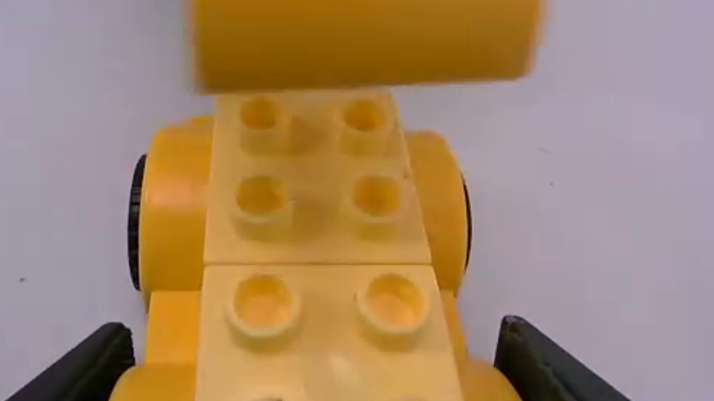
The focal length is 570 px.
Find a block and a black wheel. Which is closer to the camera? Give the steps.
Block: pixel (328, 374), depth ~ 6.8 cm
Black wheel: pixel (131, 239), depth ~ 9.8 cm
Comparison: 6.8 < 9.8
Answer: block
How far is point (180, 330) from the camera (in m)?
0.08
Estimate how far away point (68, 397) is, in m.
0.07
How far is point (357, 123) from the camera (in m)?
0.10
